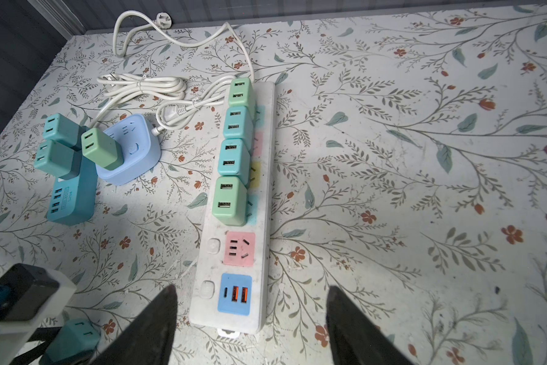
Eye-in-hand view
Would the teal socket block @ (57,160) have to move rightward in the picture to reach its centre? yes
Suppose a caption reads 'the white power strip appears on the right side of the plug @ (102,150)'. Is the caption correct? yes
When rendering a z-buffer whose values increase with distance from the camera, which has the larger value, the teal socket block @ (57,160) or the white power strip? the teal socket block
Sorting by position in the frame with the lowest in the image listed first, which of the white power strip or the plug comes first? the white power strip
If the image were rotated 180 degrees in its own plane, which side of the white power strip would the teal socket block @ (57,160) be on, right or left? right
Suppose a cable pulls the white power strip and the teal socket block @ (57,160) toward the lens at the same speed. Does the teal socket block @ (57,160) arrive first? no
